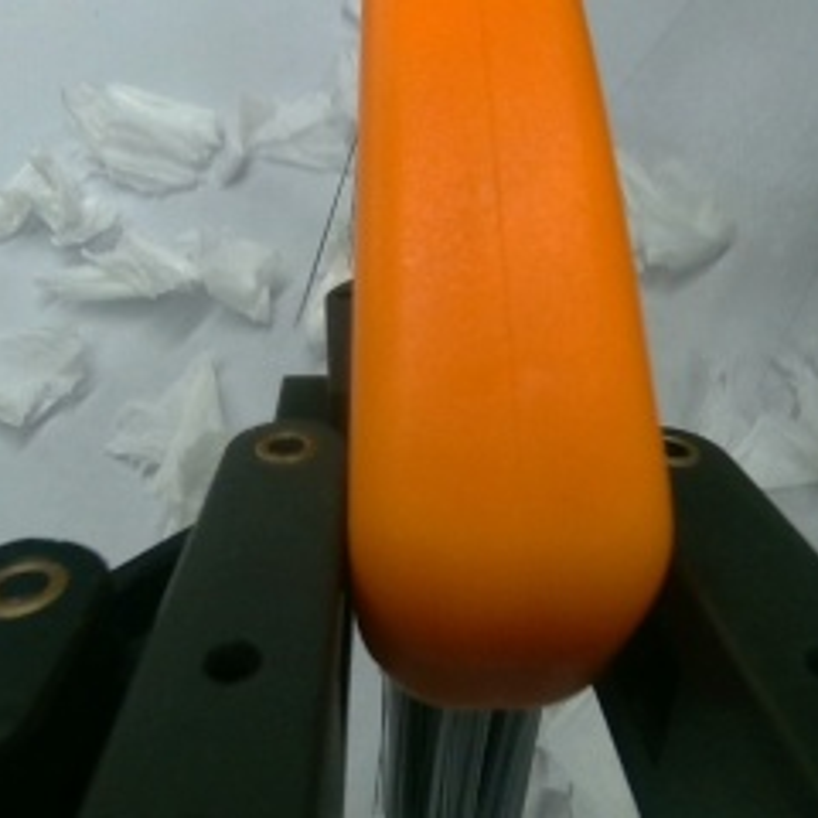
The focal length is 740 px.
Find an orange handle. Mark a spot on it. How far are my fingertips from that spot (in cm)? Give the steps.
Where the fingertips would meet: at (418, 377), depth ≈ 10.8 cm
Orange handle: at (509, 461), depth ≈ 6.4 cm
Ahead = object depth − fingertip depth = 6.4 − 10.8 = -4.4 cm
Right of the fingertips ≈ 0.6 cm
Down from the fingertips ≈ 0.9 cm
Total distance = √(ahead² + right² + down²) = √((-4.4)² + 0.6² + 0.9²) = 4.5 cm
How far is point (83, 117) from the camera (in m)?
0.263
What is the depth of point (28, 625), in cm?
6.1
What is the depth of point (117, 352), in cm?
21.8
